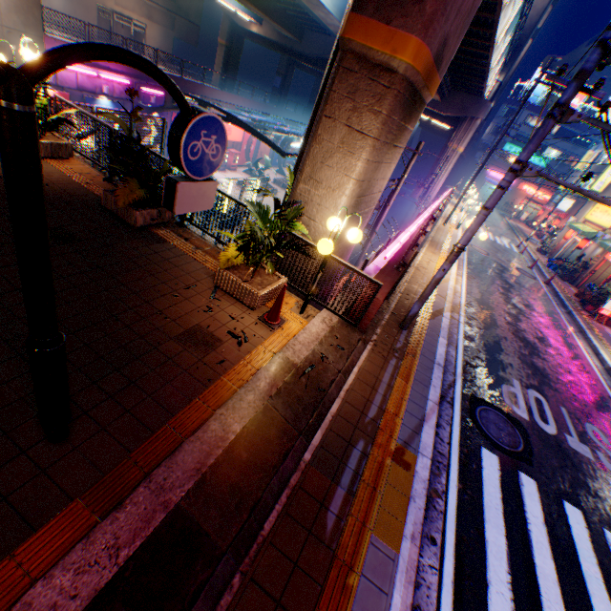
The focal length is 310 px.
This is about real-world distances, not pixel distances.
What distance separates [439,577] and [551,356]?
32.2 feet

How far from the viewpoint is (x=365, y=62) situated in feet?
17.7

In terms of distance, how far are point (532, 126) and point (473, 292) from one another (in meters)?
58.8

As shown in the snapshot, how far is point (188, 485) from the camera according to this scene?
125 inches

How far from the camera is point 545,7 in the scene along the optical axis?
25234 millimetres

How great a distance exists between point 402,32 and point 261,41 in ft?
139

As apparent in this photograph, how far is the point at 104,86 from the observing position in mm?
20297

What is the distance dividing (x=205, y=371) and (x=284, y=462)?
166 cm

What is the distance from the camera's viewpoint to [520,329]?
11.6 m

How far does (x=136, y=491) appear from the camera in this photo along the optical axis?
2967 mm

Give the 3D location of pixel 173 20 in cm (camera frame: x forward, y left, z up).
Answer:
(4188, 1812, 3906)

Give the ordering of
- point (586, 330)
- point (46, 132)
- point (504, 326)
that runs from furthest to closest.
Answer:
point (586, 330) > point (504, 326) > point (46, 132)

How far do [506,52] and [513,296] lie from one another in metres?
21.3

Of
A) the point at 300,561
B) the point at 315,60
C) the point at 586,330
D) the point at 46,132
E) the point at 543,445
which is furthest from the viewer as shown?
the point at 315,60

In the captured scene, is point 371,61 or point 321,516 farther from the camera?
point 371,61

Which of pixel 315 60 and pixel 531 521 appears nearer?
pixel 531 521

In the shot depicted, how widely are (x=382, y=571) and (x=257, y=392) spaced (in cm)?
251

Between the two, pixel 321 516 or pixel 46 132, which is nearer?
pixel 321 516

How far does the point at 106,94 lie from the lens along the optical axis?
68.4ft

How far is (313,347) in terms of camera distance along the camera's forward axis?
566 cm

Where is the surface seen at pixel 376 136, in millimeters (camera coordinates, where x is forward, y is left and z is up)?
(5824, -1356, 3231)

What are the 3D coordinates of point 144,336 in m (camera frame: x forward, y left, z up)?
(4.53, 2.38, -0.46)

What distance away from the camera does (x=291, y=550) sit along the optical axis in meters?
3.25
